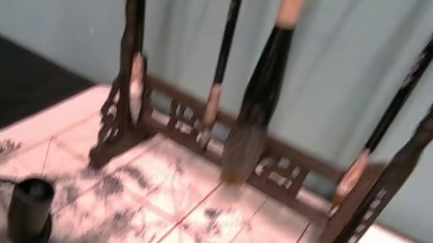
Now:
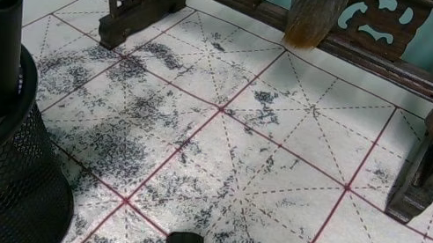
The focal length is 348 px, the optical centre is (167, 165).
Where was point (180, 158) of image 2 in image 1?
out of view
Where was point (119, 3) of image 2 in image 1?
[105, 140]
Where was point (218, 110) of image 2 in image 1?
[177, 223]
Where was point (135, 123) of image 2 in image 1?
[112, 233]
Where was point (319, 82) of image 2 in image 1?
[253, 202]
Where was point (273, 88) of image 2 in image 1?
[218, 206]
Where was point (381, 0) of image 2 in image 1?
[281, 159]
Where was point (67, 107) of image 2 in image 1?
[60, 219]
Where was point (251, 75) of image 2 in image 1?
[202, 195]
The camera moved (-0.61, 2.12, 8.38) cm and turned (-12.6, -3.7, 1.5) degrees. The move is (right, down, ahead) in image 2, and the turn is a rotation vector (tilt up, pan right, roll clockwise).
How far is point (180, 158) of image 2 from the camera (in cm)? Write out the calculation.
In image 1: out of view, so can't triangulate
Depth ≈ 22.2 cm
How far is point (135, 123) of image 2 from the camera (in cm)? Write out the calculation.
In image 1: (112, 233)
Lens distortion: small
With the camera's turn undone = (112, 233) rotated by (12.6, 3.7, -1.5) degrees = (136, 156)
Shift in y = 156 - 123 = 33 px
Pixels from centre = 156 - 165 = -9 px
Depth = (focal length · move down - pixels from centre · move ahead) / shift = (348 · 2.12 - (-9) · 8.38) / 33 = (737.76 - (-75.42)) / 33 = 813.18 / 33 = 24.6 cm
